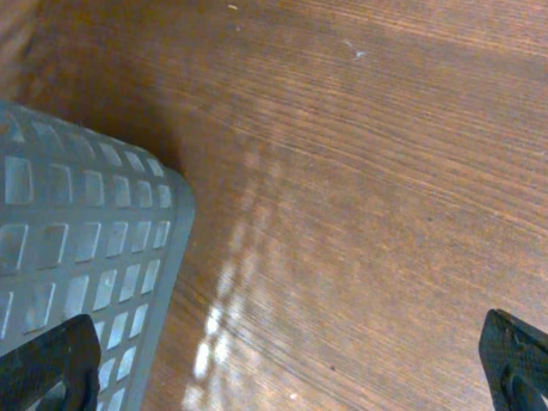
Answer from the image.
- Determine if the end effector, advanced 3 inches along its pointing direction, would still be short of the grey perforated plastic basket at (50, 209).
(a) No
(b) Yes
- b
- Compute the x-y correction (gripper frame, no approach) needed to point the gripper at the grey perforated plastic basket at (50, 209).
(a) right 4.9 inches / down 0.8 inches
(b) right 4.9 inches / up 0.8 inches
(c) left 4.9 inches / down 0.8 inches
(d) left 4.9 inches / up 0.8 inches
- c
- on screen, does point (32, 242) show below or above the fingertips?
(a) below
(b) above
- b
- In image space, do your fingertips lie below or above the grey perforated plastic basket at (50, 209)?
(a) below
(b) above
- a
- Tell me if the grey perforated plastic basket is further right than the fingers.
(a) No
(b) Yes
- a
